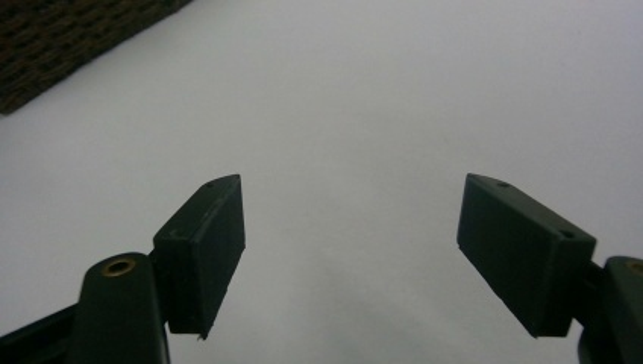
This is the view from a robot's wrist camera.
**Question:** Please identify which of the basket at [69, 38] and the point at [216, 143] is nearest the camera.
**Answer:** point at [216, 143]

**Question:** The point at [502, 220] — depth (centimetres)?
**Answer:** 8.1

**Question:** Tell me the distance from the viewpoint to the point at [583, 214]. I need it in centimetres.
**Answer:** 17.5

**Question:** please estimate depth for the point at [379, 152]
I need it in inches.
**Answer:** 8.5

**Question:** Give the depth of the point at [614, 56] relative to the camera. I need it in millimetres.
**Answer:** 230

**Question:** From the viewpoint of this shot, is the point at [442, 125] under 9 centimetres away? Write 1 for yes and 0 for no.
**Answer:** 0

